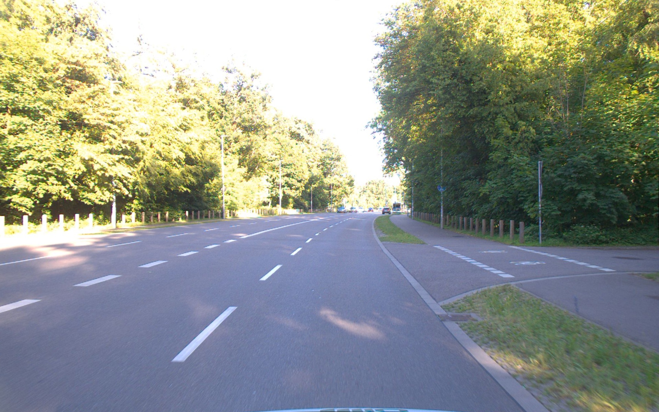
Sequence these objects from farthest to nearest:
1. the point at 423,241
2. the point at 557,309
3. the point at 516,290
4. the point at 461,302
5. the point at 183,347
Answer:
the point at 423,241 → the point at 516,290 → the point at 461,302 → the point at 557,309 → the point at 183,347

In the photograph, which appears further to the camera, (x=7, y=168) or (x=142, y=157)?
(x=142, y=157)

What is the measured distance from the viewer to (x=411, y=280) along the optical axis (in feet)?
38.7

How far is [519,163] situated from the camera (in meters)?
26.4

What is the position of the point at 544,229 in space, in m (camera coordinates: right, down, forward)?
(8.39, 1.02, 22.23)

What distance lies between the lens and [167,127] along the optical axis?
133ft

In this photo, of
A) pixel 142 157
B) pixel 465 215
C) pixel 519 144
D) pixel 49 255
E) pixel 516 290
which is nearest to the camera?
pixel 516 290

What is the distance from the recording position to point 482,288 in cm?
1026

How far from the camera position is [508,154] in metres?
24.8

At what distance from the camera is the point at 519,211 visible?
87.8 ft

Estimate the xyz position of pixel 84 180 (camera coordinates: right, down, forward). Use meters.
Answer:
(-15.12, -1.27, 33.42)

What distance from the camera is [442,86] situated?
2709 centimetres

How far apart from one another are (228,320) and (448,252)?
11.7 m

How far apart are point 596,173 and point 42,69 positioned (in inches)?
1064

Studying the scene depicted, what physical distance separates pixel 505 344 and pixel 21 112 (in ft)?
86.4

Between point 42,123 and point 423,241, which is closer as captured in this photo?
point 423,241

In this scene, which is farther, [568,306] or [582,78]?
[582,78]

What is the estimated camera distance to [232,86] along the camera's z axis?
7506 centimetres

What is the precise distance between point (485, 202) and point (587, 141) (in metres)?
7.08

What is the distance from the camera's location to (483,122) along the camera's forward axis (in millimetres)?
27606

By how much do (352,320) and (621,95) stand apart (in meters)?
18.7

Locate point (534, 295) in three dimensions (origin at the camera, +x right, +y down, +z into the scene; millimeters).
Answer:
(3439, 1519, 9543)

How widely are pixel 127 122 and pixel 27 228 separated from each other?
345 inches
